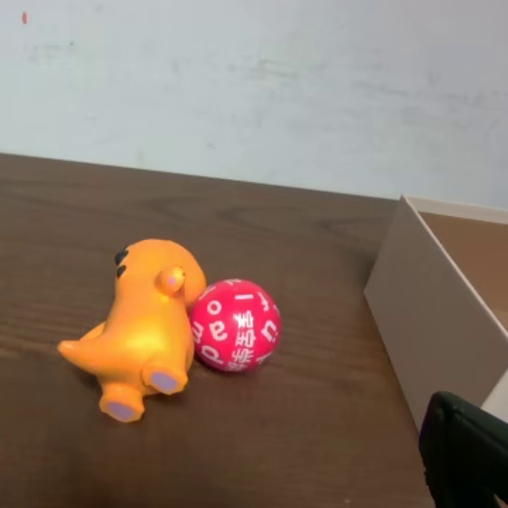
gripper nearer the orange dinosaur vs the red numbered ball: orange dinosaur
